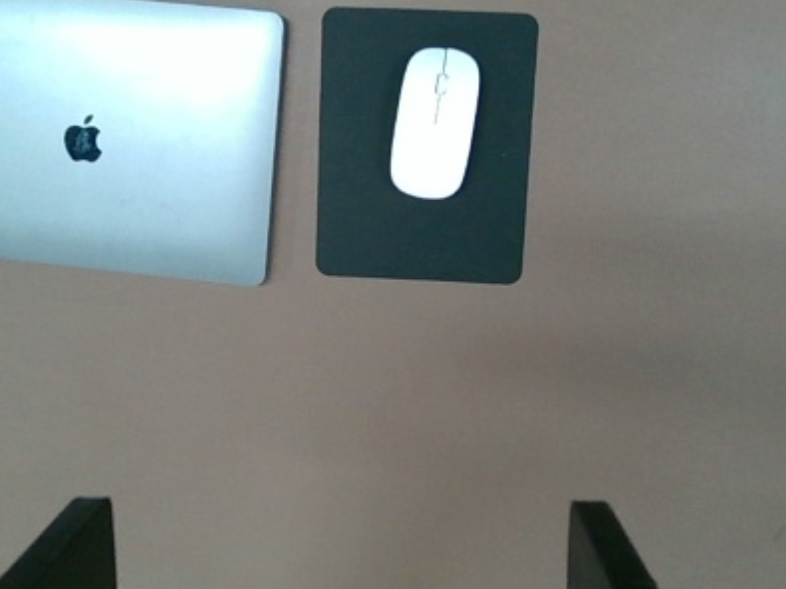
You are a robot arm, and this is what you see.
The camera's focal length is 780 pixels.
Operator: From the camera's view, is the claim 'the silver laptop at pixel x=78, y=130 is not right of the white mouse at pixel x=443, y=78' mistaken?
Robot: No.
Operator: If the silver laptop at pixel x=78, y=130 were nudged slightly to the left in the image, would the gap between it and the white mouse at pixel x=443, y=78 in the photo shrink?
Robot: No.
Operator: If someone subtracted the length of the white mouse at pixel x=443, y=78 from the length of the silver laptop at pixel x=78, y=130 and got a positive number, did they make an error?
Robot: No.
Operator: In a largest-first ranking, would it be wrong to place the white mouse at pixel x=443, y=78 behind the silver laptop at pixel x=78, y=130?
Robot: No.
